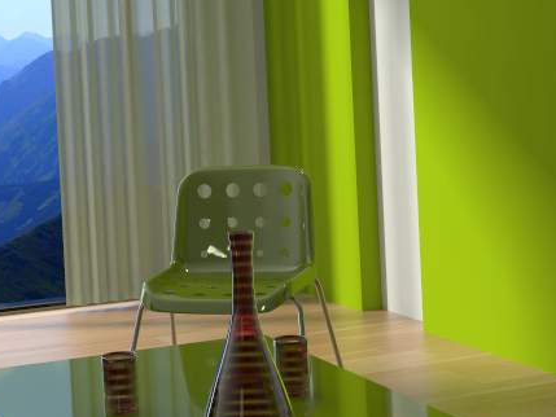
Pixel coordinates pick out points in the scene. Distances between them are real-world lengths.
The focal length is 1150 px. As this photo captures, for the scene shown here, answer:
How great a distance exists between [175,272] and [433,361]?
1.09 meters

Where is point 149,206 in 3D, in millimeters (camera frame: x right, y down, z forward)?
(-619, -9, 5527)

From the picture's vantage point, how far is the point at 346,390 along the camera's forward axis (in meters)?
2.54

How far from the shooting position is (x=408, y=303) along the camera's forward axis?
16.4 ft

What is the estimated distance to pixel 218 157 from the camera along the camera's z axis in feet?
18.6

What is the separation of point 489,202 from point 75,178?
2033 mm

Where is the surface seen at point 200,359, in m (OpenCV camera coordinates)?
(-0.19, 0.37, 2.87)

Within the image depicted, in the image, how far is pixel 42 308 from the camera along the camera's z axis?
215 inches

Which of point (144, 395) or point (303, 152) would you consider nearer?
point (144, 395)

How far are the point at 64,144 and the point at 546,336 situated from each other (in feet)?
8.00

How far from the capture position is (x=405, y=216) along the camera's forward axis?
497cm

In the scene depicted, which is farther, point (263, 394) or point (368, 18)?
point (368, 18)

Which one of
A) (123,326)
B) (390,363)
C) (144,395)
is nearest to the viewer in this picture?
(144,395)

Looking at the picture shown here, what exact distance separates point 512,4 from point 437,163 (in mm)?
768

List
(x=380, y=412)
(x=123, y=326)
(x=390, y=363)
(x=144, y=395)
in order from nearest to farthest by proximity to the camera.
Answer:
(x=380, y=412) < (x=144, y=395) < (x=390, y=363) < (x=123, y=326)

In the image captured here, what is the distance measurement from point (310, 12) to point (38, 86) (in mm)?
6426

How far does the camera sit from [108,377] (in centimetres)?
239

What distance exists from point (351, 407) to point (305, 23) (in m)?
3.28

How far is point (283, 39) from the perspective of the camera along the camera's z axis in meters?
5.66

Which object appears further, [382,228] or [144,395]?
[382,228]

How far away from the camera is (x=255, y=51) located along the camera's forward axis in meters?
5.84

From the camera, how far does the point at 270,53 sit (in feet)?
19.1

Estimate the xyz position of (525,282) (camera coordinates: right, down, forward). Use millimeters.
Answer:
(854, 254, 4095)
